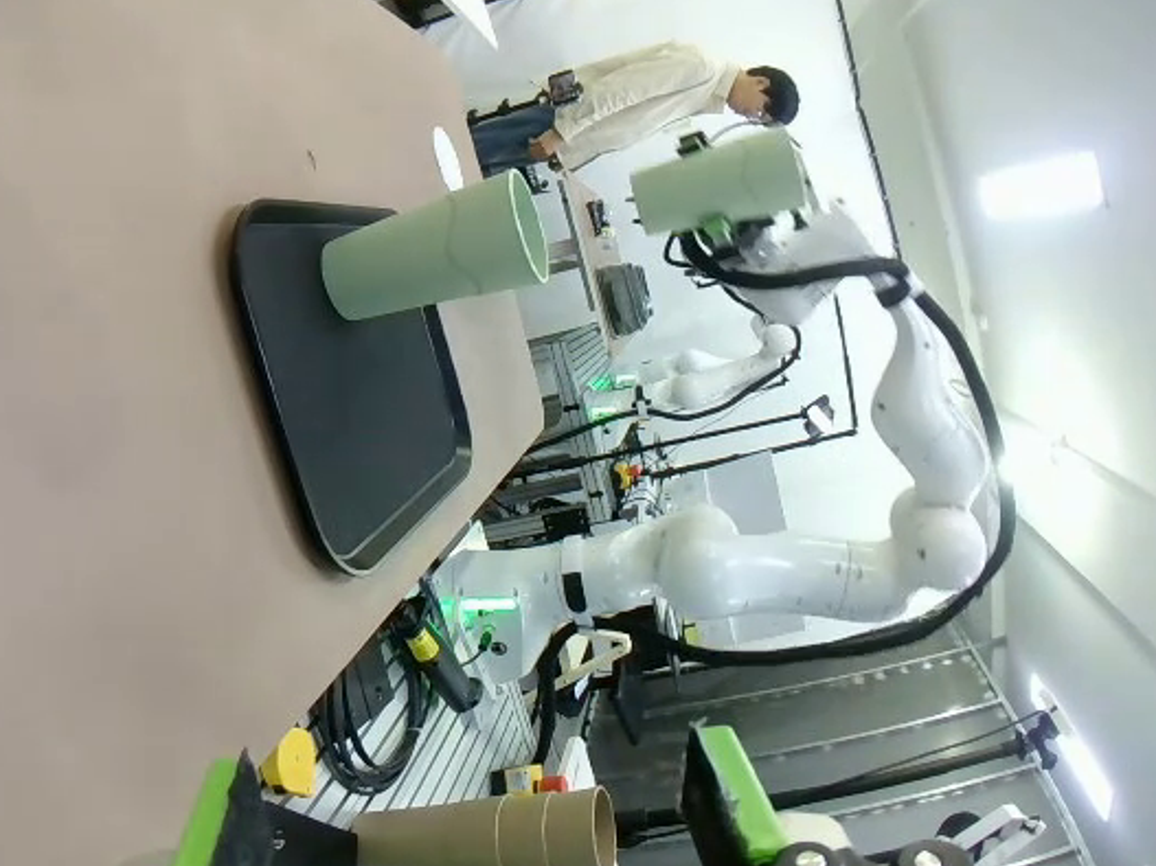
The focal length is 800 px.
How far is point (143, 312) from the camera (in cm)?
37.3
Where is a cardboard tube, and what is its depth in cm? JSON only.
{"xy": [444, 842], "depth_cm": 66.3}
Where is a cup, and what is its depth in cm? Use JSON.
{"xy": [474, 244], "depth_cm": 52.0}
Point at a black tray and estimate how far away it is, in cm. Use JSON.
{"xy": [360, 397], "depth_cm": 61.0}
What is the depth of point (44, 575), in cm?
28.3
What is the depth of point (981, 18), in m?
2.528
